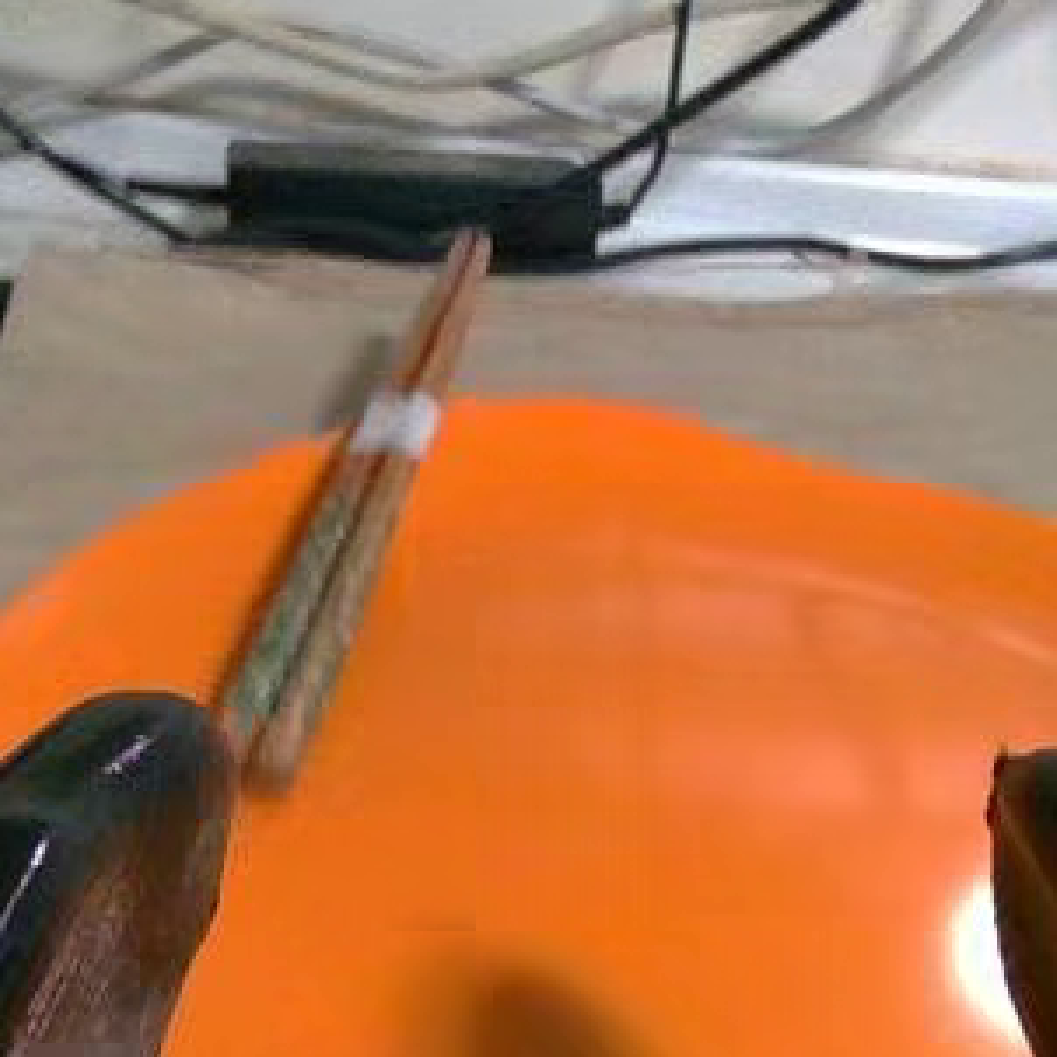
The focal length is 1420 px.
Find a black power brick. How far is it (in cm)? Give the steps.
Position in the image: (330, 197)
Endpoints: (225, 192), (599, 217)
Span in pixels = sqrt((599 - 225)^2 + (217 - 192)^2) = 375 px
Actual span ≈ 13.5 cm
Distance from the camera = focal length * actual span / span in pixels = 1420 * 13.5 / 375 = 51.1 cm
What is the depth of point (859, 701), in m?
0.222
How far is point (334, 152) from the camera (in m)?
0.521
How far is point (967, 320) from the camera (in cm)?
46.8
